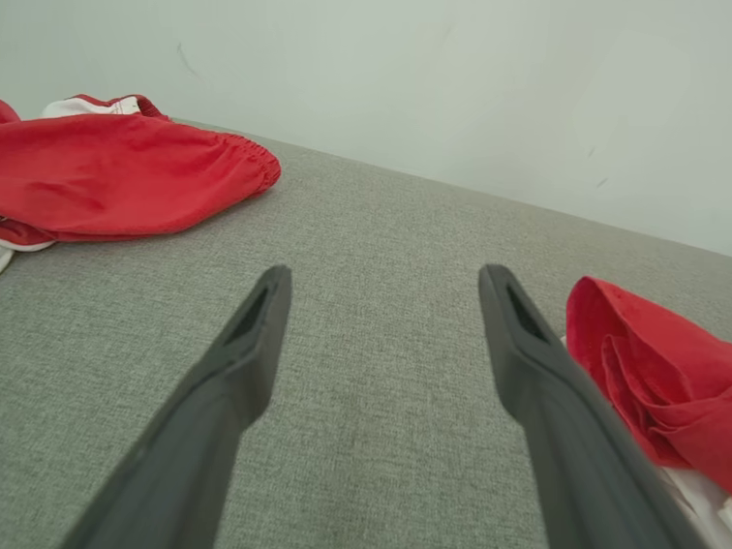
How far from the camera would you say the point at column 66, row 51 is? 57.4cm
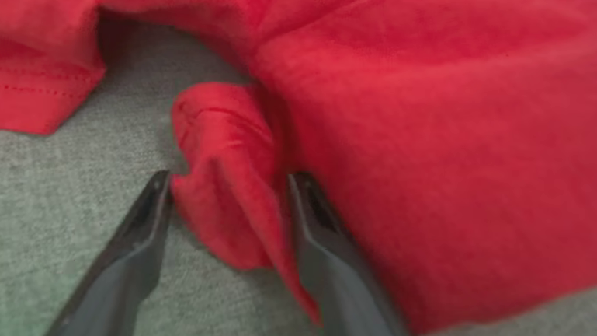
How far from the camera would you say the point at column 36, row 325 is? 7.3cm
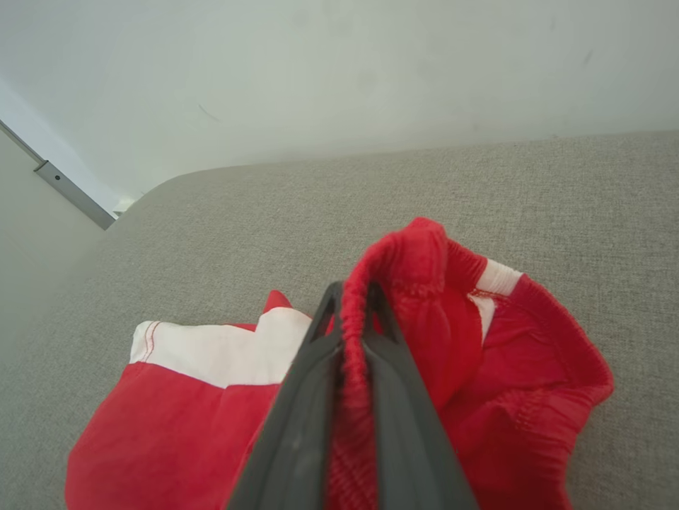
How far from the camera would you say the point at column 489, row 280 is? 14.0cm
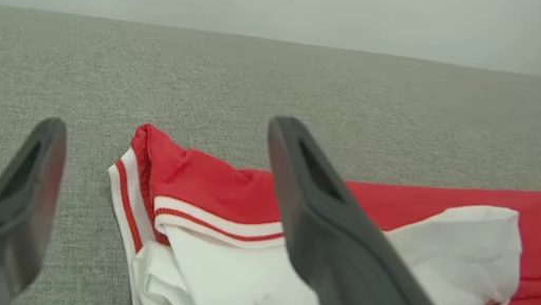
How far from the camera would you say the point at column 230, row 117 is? 31.9cm
